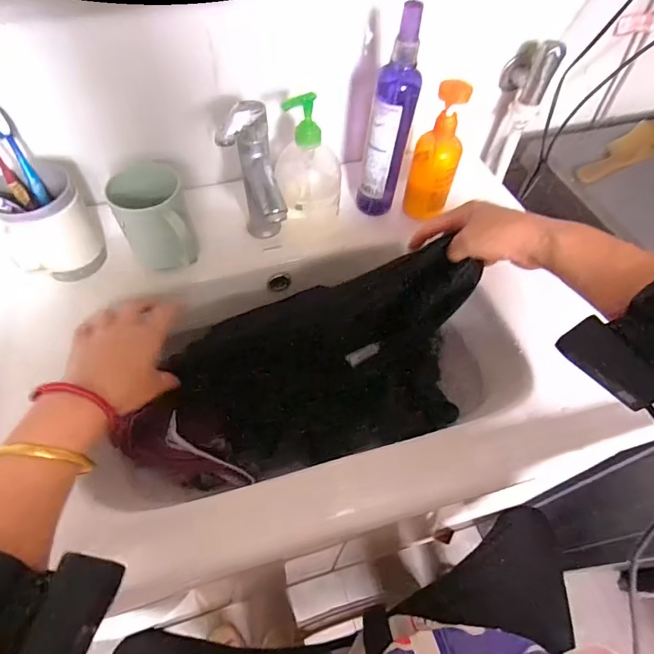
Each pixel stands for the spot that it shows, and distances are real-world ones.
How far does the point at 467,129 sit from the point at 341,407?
1.499ft

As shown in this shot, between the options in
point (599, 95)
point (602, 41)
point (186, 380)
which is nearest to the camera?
point (186, 380)

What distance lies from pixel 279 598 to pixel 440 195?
956 mm

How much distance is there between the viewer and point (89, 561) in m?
0.232

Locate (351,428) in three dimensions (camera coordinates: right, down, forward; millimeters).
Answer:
(29, 125, 507)

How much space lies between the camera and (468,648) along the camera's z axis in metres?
0.295

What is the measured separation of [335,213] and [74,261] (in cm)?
32.4

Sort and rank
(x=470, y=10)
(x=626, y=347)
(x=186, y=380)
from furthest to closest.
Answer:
(x=470, y=10) > (x=186, y=380) > (x=626, y=347)

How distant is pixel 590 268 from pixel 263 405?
360 millimetres

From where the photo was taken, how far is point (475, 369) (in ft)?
1.785

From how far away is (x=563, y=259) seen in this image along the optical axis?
0.331m

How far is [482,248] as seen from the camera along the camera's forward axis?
38.2 centimetres

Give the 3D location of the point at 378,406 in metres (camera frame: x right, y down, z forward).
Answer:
(0.062, 0.097, 0.505)

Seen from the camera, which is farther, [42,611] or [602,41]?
[602,41]

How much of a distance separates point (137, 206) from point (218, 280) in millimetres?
124

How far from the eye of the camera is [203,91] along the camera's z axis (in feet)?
1.598

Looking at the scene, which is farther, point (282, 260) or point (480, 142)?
point (480, 142)

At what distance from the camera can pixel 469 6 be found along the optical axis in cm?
52.6

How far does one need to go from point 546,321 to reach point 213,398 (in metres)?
0.388

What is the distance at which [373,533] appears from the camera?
1058 mm

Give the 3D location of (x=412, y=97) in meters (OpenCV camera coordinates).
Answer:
(0.094, -0.252, 0.466)

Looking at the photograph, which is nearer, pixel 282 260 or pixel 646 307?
pixel 646 307

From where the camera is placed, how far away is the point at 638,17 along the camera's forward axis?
0.575m
